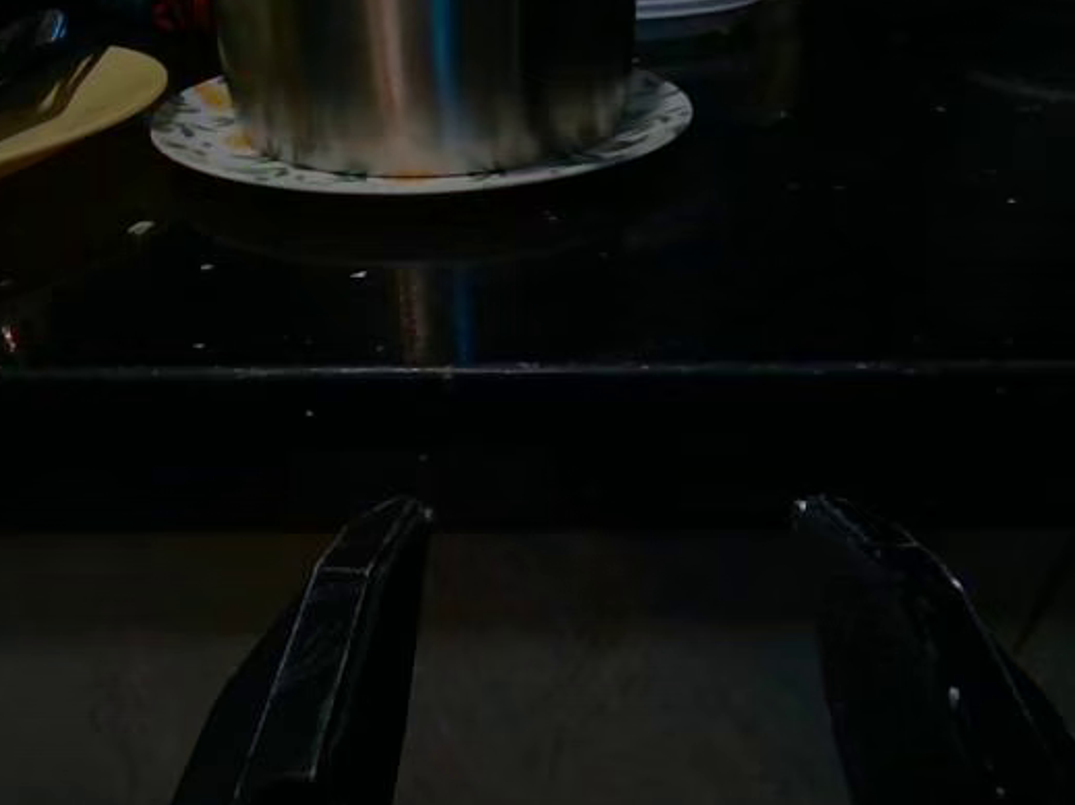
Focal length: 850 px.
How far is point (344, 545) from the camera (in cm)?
9.0
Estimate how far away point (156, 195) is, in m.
0.27
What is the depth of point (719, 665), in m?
0.27
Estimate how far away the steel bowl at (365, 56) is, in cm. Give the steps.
Physical size ≈ 13.5 cm
Edges: (222, 56), (630, 56)
Size in the image = 630 - 222 = 408 px
Distance = focal length * physical size / size in the image = 850 * 13.5 / 408 = 28.1 cm
